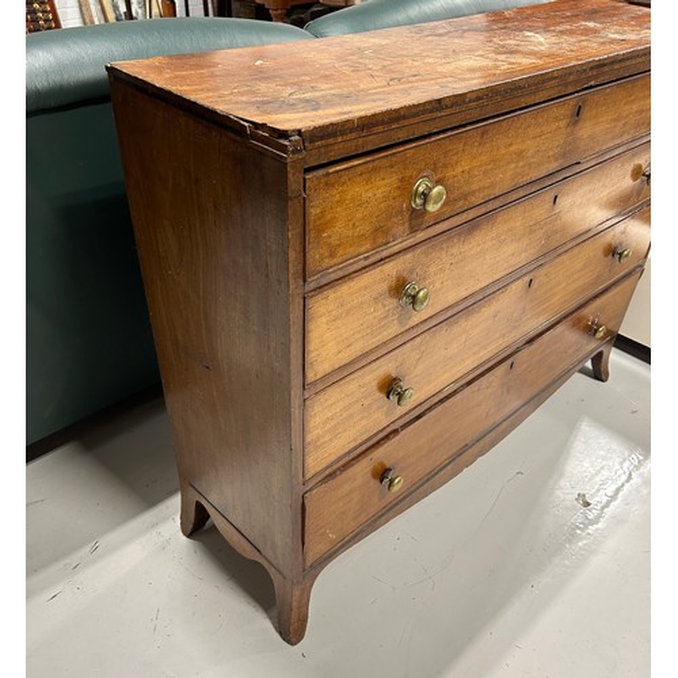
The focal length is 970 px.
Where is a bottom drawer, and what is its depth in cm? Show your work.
Pixel: (453, 425)
Edges: (304, 544), (637, 278)
Size in pixels = sqrt((637 - 304)^2 + (544 - 278)^2) = 426 px
Actual size ≈ 92.4 cm
Distance = focal length * actual size / size in pixels = 970 * 92.4 / 426 = 210.4 cm
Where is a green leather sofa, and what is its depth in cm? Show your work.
Pixel: (91, 217)
Edges: (54, 433), (124, 22)
Size in pixels = sqrt((124 - 54)^2 + (433 - 22)^2) = 417 px
Actual size ≈ 93.4 cm
Distance = focal length * actual size / size in pixels = 970 * 93.4 / 417 = 217.3 cm
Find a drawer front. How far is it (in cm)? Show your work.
Pixel: (464, 261)
Edges: (307, 342), (648, 166)
Size in pixels = sqrt((648 - 307)^2 + (342 - 166)^2) = 384 px
Actual size ≈ 72.5 cm
Distance = focal length * actual size / size in pixels = 970 * 72.5 / 384 = 183.1 cm
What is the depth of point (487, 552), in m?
2.281
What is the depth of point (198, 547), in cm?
225.9
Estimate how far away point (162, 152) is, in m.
1.656
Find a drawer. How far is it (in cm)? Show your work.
Pixel: (463, 168)
Edges: (308, 228), (647, 98)
Size in pixels = sqrt((647 - 308)^2 + (228 - 98)^2) = 363 px
Actual size ≈ 63.0 cm
Distance = focal length * actual size / size in pixels = 970 * 63.0 / 363 = 168.3 cm
